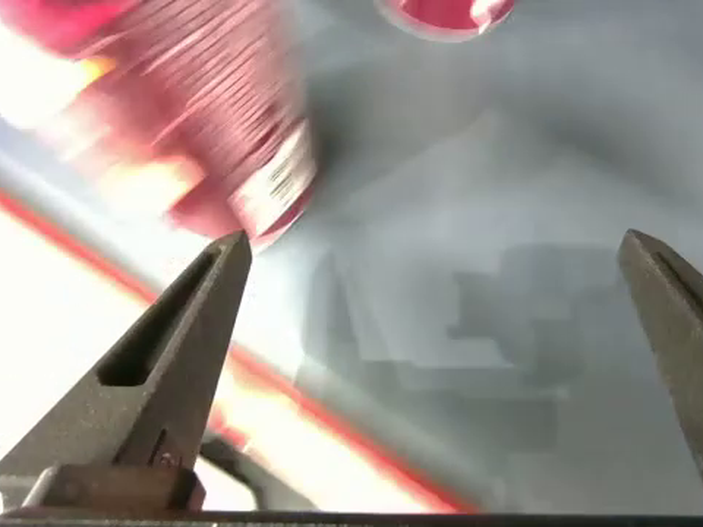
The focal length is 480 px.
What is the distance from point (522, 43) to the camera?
203 millimetres

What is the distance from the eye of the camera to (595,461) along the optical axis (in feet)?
0.495

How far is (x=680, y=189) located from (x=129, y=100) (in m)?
0.196

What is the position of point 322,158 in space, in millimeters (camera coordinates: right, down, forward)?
(-11, -40, 187)

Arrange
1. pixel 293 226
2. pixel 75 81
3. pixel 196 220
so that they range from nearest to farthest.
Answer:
pixel 75 81, pixel 196 220, pixel 293 226

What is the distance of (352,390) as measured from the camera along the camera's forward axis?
0.530 feet

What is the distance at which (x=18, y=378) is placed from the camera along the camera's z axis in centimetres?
18.2

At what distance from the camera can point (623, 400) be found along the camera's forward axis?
15.7 centimetres

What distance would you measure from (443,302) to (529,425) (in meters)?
0.050

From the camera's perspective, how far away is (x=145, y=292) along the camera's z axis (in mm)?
178

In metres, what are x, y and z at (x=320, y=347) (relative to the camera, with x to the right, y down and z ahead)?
(-0.010, 0.029, 0.165)

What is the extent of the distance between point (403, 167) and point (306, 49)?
0.070 meters

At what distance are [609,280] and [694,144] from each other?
3.07 inches

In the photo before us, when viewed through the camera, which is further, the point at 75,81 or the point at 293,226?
the point at 293,226

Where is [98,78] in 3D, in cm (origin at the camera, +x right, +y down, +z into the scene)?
(-4.4, -3.3, 8.8)

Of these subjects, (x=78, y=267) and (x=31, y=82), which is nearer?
(x=31, y=82)

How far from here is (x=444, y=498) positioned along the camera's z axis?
15.4cm

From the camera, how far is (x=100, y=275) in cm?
18.4

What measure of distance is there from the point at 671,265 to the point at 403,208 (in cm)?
10.3

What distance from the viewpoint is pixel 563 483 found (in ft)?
0.489

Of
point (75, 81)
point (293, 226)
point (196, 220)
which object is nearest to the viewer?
point (75, 81)

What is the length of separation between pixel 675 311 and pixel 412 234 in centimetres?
10.3
